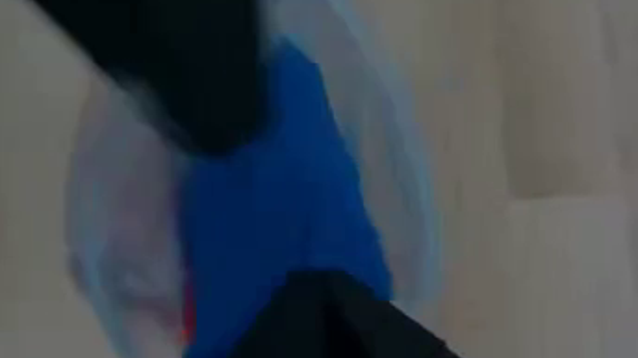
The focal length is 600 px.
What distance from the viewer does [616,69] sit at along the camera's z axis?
0.250m

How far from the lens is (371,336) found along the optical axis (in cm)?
7.7

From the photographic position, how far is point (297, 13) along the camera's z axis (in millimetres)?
261

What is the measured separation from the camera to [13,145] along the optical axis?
0.257 meters

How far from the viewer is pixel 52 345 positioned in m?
0.240

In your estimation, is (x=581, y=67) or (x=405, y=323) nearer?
(x=405, y=323)

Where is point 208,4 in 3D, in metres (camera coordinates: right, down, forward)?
(-0.013, -0.021, 0.071)

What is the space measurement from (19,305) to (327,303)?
0.668 ft

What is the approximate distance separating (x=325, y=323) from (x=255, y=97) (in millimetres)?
33

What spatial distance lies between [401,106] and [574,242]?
8.4cm

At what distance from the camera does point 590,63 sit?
25.1 cm

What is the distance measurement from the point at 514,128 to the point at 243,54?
192 mm

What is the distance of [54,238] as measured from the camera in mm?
248

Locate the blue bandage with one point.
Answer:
(284, 208)

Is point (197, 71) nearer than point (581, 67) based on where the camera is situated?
Yes

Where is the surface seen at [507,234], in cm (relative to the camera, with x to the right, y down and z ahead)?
(7.2, 2.2, 24.0)

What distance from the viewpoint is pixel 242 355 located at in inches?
2.78

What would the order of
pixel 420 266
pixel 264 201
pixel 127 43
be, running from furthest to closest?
pixel 420 266, pixel 264 201, pixel 127 43
